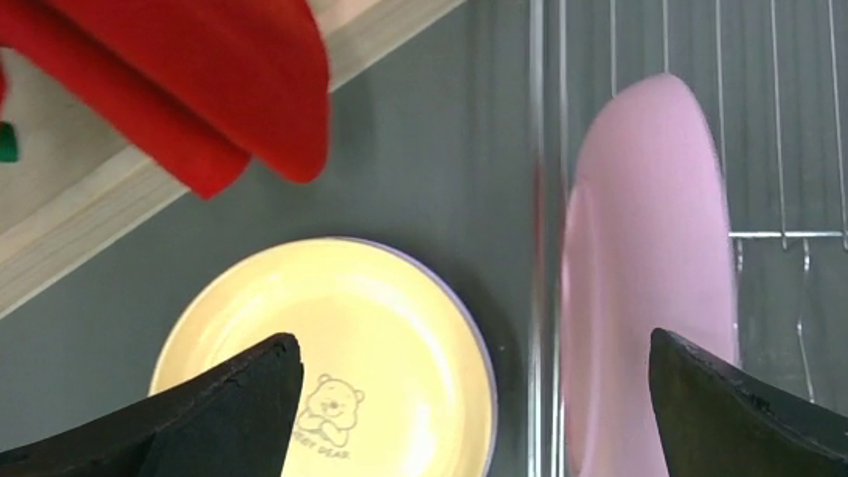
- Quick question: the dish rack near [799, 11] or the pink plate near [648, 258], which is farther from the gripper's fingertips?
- The dish rack.
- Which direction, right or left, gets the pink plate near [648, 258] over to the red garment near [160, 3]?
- Left.
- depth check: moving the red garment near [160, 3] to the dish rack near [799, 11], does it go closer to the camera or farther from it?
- Farther.
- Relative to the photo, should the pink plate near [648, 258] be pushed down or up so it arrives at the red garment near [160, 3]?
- Up.
